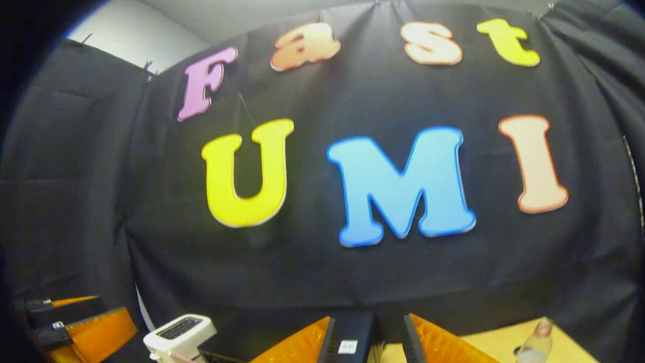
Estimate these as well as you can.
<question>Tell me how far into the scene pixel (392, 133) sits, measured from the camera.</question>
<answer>58.3 cm.</answer>
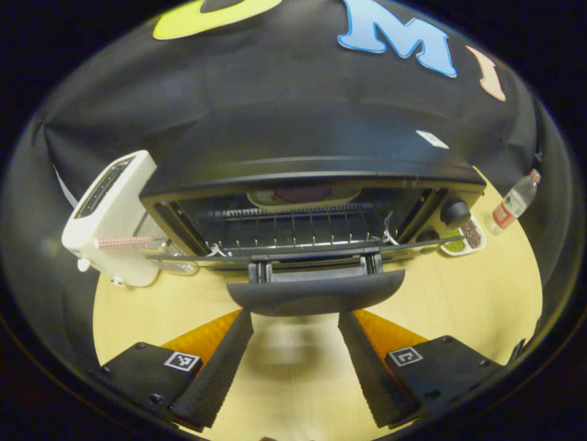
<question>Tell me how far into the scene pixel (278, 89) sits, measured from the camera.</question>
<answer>36.7 cm.</answer>
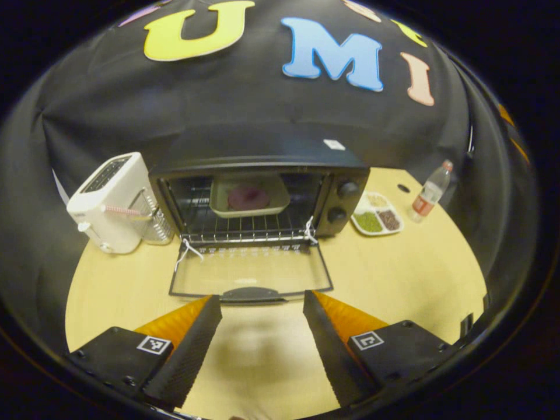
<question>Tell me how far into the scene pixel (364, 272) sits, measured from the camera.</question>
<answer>33.2 cm.</answer>
